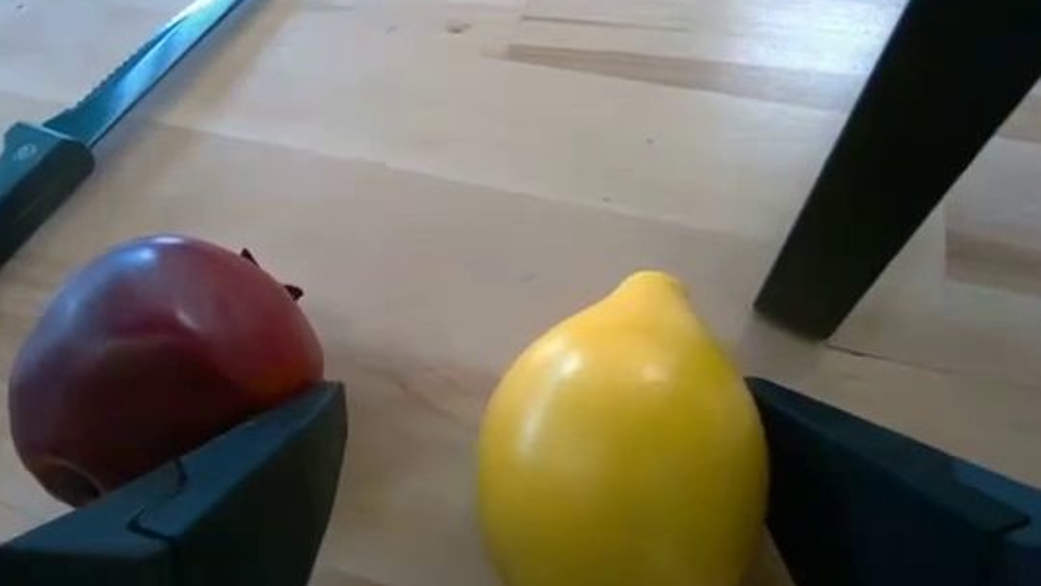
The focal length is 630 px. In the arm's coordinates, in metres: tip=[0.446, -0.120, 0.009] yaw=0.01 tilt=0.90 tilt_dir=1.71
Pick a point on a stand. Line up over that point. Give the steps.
Stand: pixel (915, 119)
Going straight down, the gripper lands at: (552, 399)
Error right in the image ≈ 0.049 m
Error up in the image ≈ 0.020 m
Image right, in the arm's axes = (cos(yaw), sin(yaw)) = (cos(0.01), sin(0.01)) = (1.000, 0.010)
Image up, in the arm's axes = (-sin(yaw), cos(yaw)) = (-0.010, 1.000)
Move = error right × image right + error up × image up = 0.049 × (1.000, 0.010) + 0.020 × (-0.010, 1.000) = (0.049, 0.020) m
New position = tip + move = (0.446, -0.120) + (0.049, 0.020) = (0.495, -0.100) m
Distance to move = √(0.049² + 0.020²) = 0.053 m
Lined up already (within 0.02 m)? 0.053 ≥ 0.02, so no
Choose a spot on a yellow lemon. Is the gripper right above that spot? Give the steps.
Yellow lemon: pixel (623, 458)
Going straight down, the gripper lands at: (552, 399)
Error right in the image ≈ 0.010 m
Error up in the image ≈ -0.016 m
Image right, in the arm's axes = (cos(yaw), sin(yaw)) = (cos(0.01), sin(0.01)) = (1.000, 0.010)
Image up, in the arm's axes = (-sin(yaw), cos(yaw)) = (-0.010, 1.000)
Move = error right × image right + error up × image up = 0.010 × (1.000, 0.010) + (-0.016) × (-0.010, 1.000) = (0.010, -0.016) m
New position = tip + move = (0.446, -0.120) + (0.010, -0.016) = (0.456, -0.136) m
Distance to move = √(0.010² + (-0.016)²) = 0.019 m
Lined up (within 0.02 m)? 0.019 < 0.02, so yes
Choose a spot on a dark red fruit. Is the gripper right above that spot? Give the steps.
Dark red fruit: pixel (150, 381)
Going straight down, the gripper lands at: (552, 399)
Error right in the image ≈ -0.055 m
Error up in the image ≈ -0.005 m (measured parallel to the ground, though from here the point appears above the landing spot)
Image right, in the arm's axes = (cos(yaw), sin(yaw)) = (cos(0.01), sin(0.01)) = (1.000, 0.010)
Image up, in the arm's axes = (-sin(yaw), cos(yaw)) = (-0.010, 1.000)
Move = error right × image right + error up × image up = -0.055 × (1.000, 0.010) + (-0.005) × (-0.010, 1.000) = (-0.055, -0.006) m
New position = tip + move = (0.446, -0.120) + (-0.055, -0.006) = (0.391, -0.126) m
Distance to move = √((-0.055)² + (-0.006)²) = 0.055 m
Lined up (within 0.02 m)? 0.055 ≥ 0.02, so no
